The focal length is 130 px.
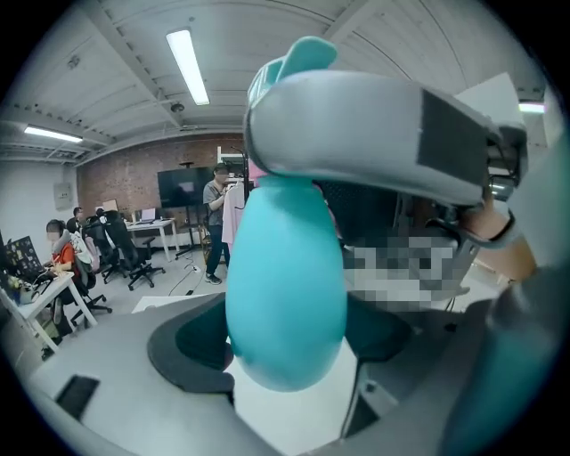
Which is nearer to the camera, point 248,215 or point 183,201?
point 248,215

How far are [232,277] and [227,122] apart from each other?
3715 millimetres

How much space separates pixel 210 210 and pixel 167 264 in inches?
64.67

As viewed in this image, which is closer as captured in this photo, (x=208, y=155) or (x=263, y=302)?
(x=263, y=302)

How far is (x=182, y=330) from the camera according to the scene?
0.04m

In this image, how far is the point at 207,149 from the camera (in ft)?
8.09

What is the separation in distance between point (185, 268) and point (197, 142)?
2.61 meters

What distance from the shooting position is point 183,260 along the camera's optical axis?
2.21m

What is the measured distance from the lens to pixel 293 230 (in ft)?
0.18

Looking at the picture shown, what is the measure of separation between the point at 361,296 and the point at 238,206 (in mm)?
1422

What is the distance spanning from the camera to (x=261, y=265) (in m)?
0.05

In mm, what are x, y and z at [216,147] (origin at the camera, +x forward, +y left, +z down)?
(2512, 1469, -1769)

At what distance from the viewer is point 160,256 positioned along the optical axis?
2278 mm

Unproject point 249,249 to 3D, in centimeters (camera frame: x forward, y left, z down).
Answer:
(5.7, 1.5, 1.0)

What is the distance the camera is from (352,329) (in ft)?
0.20

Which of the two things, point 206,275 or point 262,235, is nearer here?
point 262,235

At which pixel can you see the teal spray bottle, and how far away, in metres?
[286, 276], 0.052 metres

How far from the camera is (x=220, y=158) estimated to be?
6.868 ft
